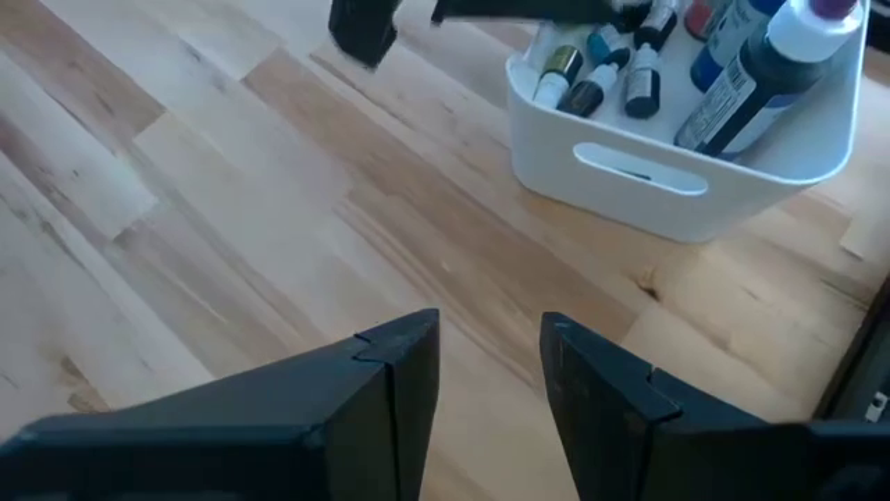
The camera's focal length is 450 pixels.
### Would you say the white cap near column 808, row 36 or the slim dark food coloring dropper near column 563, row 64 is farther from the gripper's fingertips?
the slim dark food coloring dropper

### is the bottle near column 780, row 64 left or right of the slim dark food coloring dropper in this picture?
right

